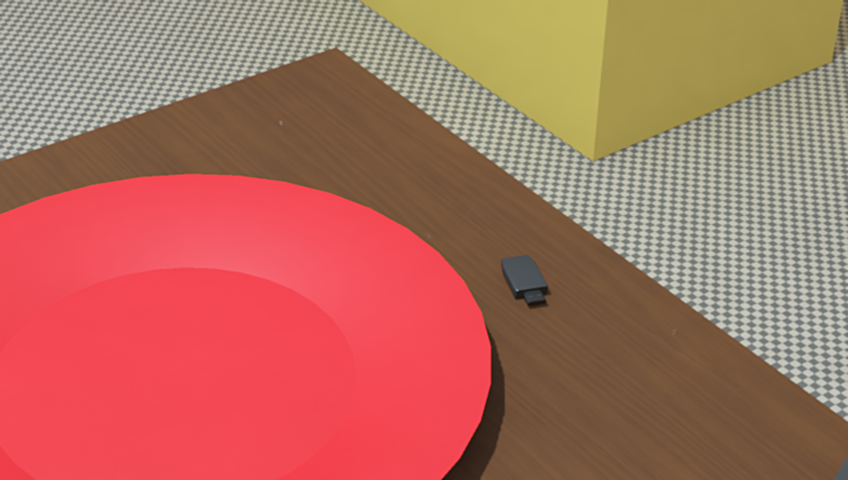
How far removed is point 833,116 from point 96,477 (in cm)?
210.3

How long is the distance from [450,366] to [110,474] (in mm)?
133

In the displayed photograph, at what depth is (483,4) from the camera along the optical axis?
2515mm

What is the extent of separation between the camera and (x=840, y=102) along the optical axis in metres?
2.577

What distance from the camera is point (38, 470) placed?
598 mm

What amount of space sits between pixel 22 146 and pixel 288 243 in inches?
71.62

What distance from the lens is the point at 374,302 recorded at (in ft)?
2.203

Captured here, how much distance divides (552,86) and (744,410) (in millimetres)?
1830

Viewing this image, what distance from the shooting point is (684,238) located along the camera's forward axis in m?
2.279

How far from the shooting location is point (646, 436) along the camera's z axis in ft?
2.048

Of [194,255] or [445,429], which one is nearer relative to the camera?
[445,429]

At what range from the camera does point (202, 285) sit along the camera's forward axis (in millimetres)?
688

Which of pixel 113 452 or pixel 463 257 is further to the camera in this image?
pixel 463 257

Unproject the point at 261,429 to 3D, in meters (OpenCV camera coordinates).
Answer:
(-0.060, 0.071, 0.618)

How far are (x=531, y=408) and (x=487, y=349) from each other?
2.8 centimetres

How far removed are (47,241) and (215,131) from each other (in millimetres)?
122

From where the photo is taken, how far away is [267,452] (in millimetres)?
608

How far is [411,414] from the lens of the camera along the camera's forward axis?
615mm

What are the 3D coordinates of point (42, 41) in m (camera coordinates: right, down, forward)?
(-0.617, -0.321, 2.687)

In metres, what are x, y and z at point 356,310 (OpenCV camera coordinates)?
(-0.027, 0.028, 0.671)

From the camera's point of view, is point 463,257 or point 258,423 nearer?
point 258,423
